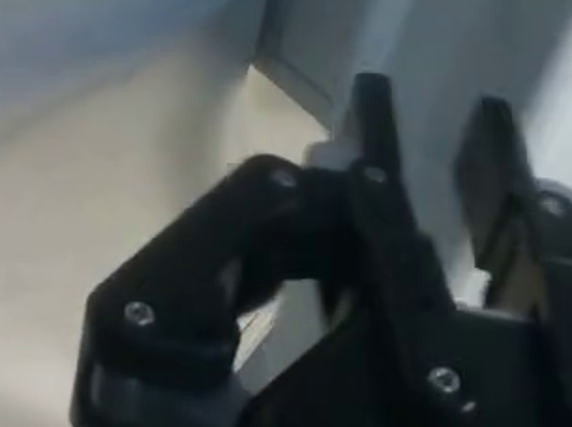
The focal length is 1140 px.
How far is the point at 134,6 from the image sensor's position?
0.55 metres

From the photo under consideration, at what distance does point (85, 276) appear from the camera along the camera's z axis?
0.65 metres

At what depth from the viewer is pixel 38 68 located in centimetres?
53.2

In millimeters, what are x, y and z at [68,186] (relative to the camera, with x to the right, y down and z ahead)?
(-113, -14, 594)

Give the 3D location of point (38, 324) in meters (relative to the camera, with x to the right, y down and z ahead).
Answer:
(-0.141, 0.064, 0.647)

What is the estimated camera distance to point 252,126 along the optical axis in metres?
0.66

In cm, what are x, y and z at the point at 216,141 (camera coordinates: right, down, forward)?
(-3.9, -4.0, 64.2)

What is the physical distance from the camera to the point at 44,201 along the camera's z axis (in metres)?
0.59

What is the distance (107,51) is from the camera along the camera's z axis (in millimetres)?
553

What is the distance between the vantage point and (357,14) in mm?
561

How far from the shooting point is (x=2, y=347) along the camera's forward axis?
63.8cm

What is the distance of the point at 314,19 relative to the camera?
58.8 centimetres
